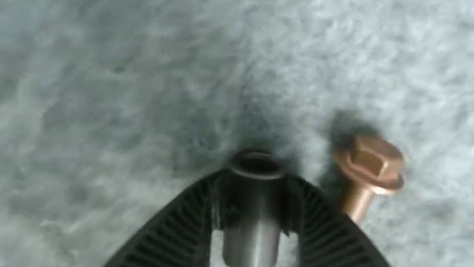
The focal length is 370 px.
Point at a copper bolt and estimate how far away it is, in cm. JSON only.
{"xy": [373, 166], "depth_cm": 10.4}
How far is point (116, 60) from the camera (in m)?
0.11
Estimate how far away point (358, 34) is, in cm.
10.5
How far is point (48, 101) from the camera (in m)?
0.12
